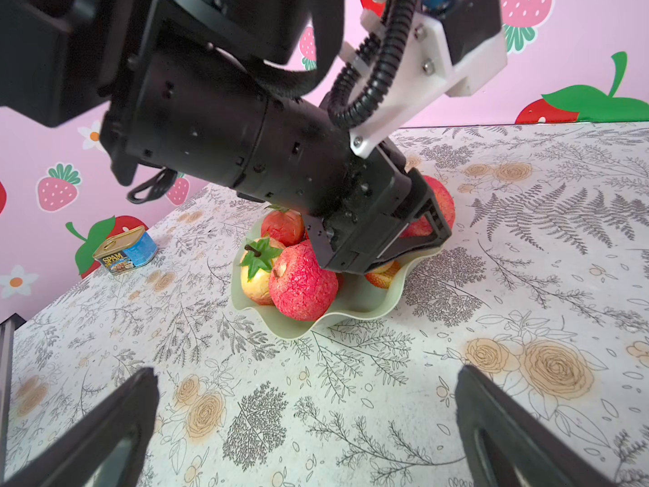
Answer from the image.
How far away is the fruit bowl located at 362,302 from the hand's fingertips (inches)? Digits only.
8.7
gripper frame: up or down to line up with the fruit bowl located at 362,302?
down
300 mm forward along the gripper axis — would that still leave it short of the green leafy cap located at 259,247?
No
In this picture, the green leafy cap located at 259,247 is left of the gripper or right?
left
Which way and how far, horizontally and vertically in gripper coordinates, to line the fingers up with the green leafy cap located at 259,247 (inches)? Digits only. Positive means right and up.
-1.7, -2.8
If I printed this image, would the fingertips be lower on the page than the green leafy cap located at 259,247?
Yes
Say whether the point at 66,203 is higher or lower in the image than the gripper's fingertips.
Higher
